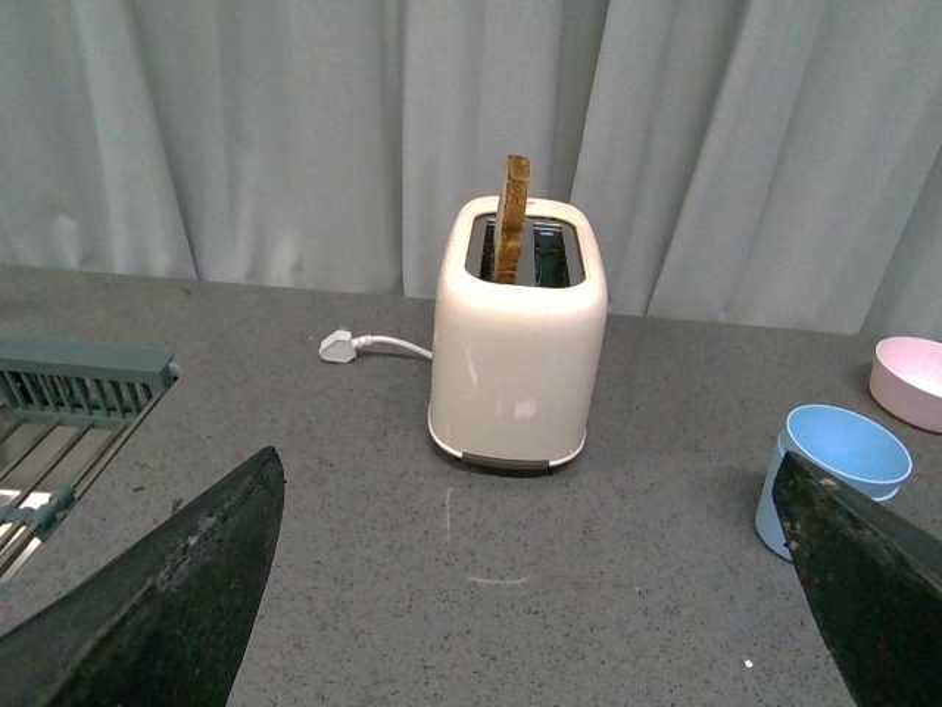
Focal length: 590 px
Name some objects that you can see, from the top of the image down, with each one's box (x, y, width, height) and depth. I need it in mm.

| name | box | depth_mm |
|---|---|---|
| gray curtain | [0, 0, 942, 339] | 601 |
| bread slice | [492, 155, 38, 129] | 404 |
| white toaster | [428, 196, 180, 277] | 427 |
| green dish rack | [0, 337, 175, 245] | 615 |
| blue cup | [755, 405, 158, 156] | 426 |

